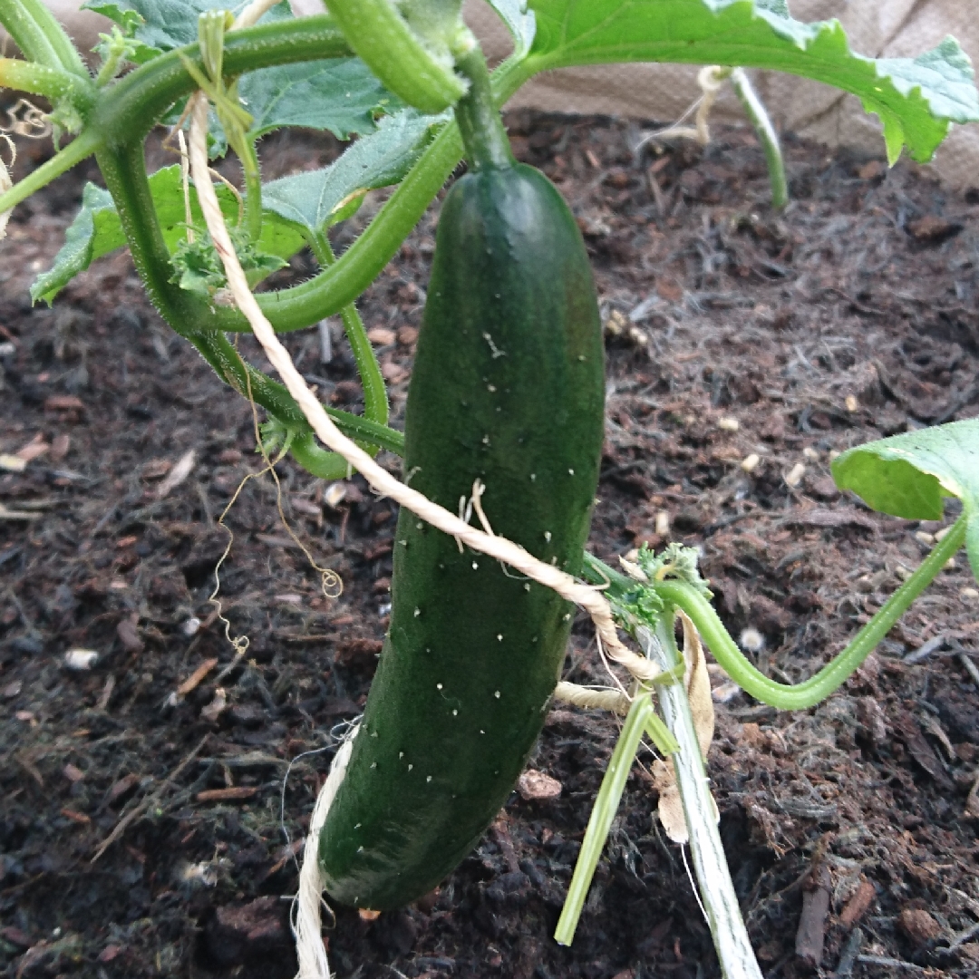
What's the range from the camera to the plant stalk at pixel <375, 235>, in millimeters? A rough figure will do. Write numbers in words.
Three hundred sixty-eight millimetres.
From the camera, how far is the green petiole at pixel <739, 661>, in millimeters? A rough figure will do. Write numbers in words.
Three hundred ninety-nine millimetres.
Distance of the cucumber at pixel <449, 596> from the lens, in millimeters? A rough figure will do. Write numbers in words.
Three hundred sixty-eight millimetres.
